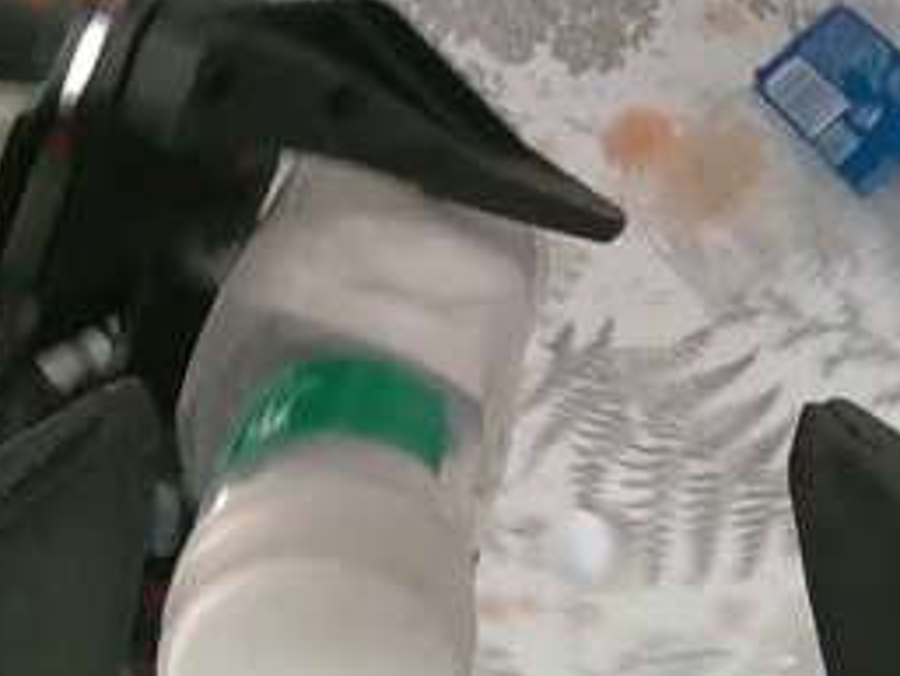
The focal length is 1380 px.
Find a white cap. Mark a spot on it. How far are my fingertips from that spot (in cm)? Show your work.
Where the fingertips would meet: pixel (470, 420), depth ≈ 14.9 cm
White cap: pixel (313, 670), depth ≈ 16.8 cm
Forward = object depth − fingertip depth = 16.8 − 14.9 = 1.9 cm
Right of the fingertips ≈ -1.9 cm
Down from the fingertips ≈ 3.3 cm
Distance = √(forward² + right² + down²) = √(1.9² + (-1.9)² + 3.3²) = 4.3 cm
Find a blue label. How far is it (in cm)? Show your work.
Position in the image: (842, 82)
Opposite edges: (808, 142), (899, 51)
Size in the image = √((899 − 808)² + (142 − 51)²) = 129 px
Real size ≈ 4.6 cm
Depth = focal length × real size / size in the image = 1380 × 4.6 / 129 = 49.2 cm
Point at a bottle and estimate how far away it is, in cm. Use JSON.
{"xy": [358, 362], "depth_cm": 21.2}
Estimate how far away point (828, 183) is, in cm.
55.6
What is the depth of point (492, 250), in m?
0.271
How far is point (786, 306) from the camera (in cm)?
54.4
